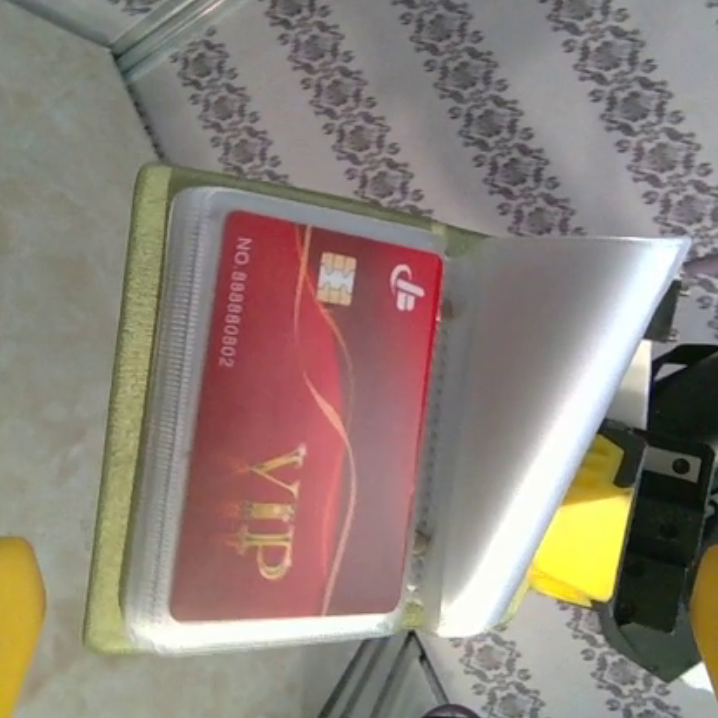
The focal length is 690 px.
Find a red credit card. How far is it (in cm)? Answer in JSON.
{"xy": [312, 399], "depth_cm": 15.7}
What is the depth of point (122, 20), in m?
0.797
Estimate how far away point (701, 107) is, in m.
0.677
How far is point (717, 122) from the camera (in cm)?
67.4
